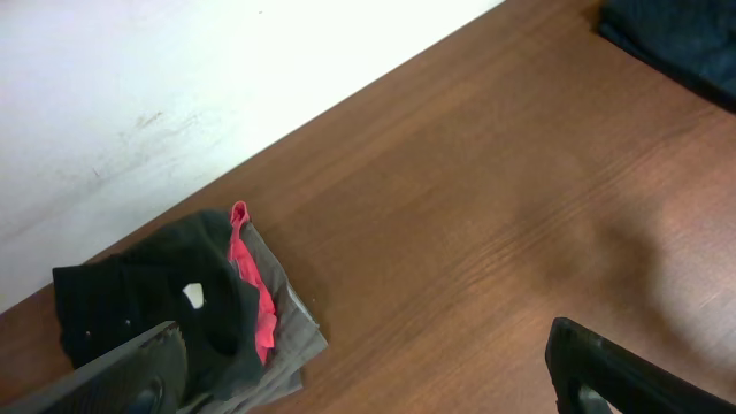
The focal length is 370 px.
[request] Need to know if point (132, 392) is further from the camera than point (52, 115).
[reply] no
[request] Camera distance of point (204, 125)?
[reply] 58.2 centimetres
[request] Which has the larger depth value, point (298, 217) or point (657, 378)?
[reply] point (298, 217)
